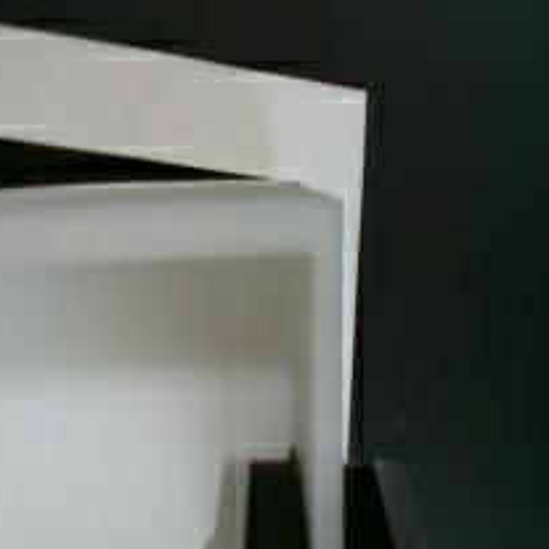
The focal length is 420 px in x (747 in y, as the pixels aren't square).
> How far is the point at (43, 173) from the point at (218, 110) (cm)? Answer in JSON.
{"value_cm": 7.6}
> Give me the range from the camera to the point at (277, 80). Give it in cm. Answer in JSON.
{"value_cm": 14.4}
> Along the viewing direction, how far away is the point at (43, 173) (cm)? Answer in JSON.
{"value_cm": 16.6}
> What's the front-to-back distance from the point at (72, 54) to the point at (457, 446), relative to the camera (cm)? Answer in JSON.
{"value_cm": 5.6}
